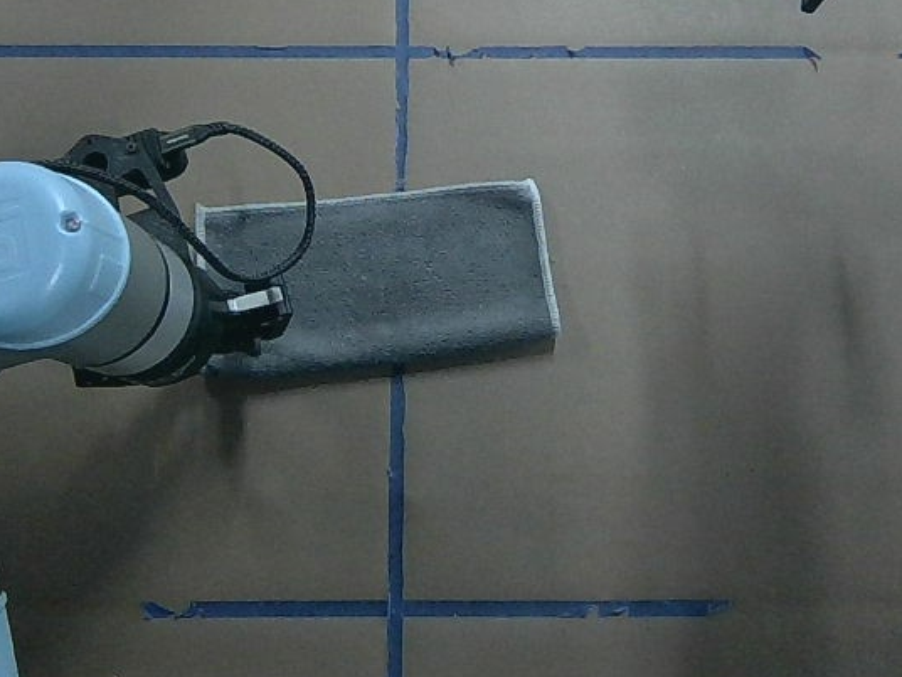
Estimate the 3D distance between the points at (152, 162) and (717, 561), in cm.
44.3
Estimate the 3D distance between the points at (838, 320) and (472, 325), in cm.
25.9
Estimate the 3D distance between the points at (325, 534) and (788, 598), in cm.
30.2
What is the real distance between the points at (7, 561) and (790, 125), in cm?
62.8
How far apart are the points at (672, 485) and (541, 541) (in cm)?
9.7
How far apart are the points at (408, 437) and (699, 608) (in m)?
0.218
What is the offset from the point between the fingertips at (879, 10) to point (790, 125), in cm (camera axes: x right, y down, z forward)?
-1.0, 6.3, 14.9
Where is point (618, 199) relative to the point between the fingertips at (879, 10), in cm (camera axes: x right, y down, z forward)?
-14.3, 11.8, 12.2
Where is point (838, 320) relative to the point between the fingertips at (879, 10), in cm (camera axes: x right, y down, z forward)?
0.7, 20.3, 9.3
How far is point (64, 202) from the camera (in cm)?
48.1
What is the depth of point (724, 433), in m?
0.795
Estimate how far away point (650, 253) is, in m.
0.839
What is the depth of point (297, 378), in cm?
80.7
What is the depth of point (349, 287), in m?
0.821
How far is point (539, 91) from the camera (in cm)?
88.9
